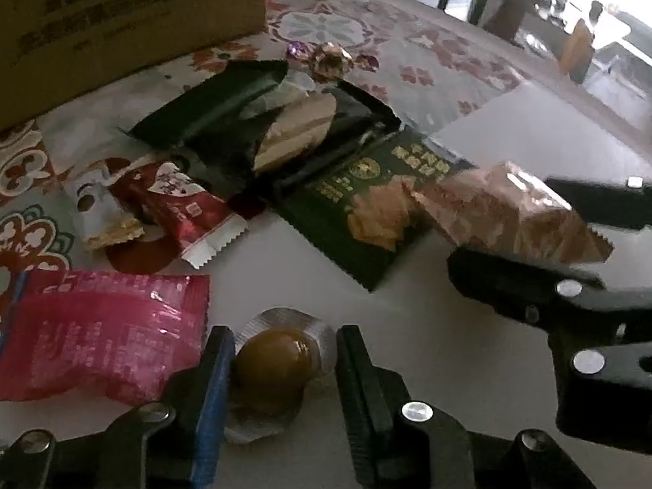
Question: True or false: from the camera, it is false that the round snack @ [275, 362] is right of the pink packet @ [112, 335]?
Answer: false

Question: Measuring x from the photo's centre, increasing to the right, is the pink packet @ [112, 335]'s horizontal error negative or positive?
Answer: negative

